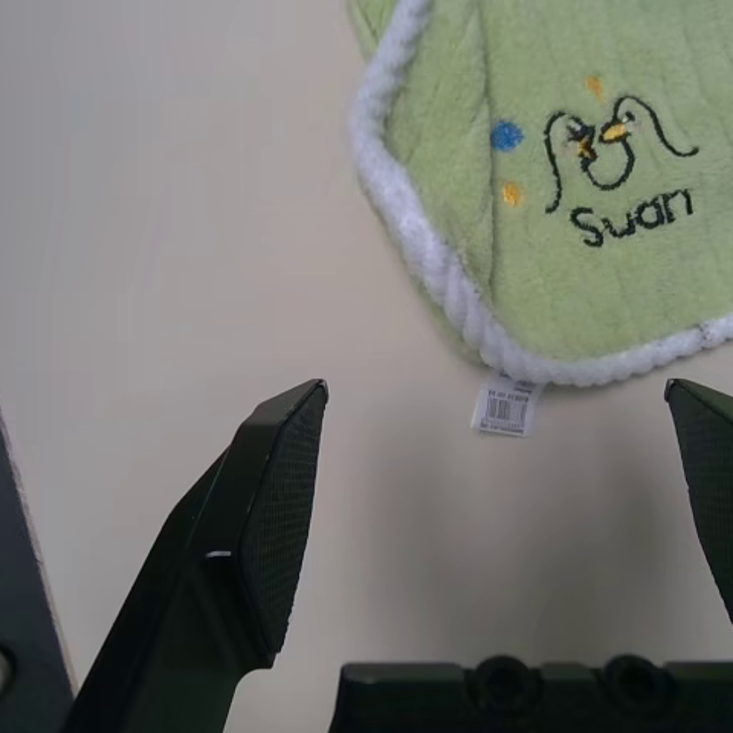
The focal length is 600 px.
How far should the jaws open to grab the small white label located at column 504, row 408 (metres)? 0.020 metres.
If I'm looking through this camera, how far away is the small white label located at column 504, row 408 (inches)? 8.1 inches.
